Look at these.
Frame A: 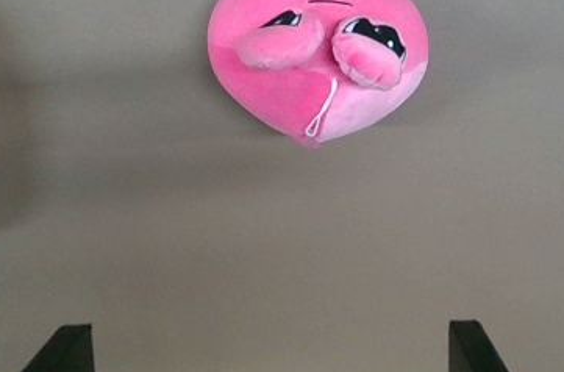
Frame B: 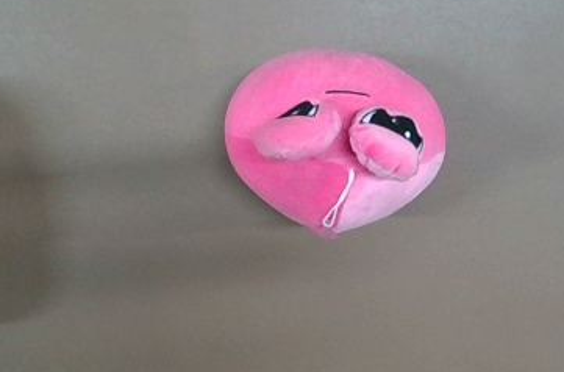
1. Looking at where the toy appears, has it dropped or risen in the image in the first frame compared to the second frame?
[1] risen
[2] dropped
1
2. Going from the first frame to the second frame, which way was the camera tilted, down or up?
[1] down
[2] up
2
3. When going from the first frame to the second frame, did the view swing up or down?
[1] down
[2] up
2
